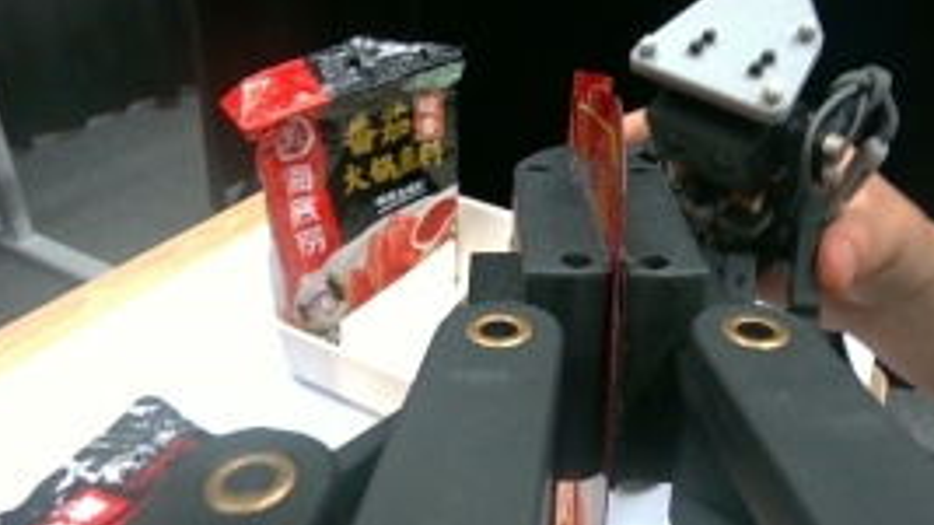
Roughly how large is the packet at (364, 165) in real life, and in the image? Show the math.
Physical size ≈ 15.3 cm
Opposite edges: (333, 47), (394, 277)
Apparent size = √((394 - 333)² + (277 - 47)²) = 238 px
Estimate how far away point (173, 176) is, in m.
2.185
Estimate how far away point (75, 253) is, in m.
1.763
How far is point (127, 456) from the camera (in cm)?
42.2
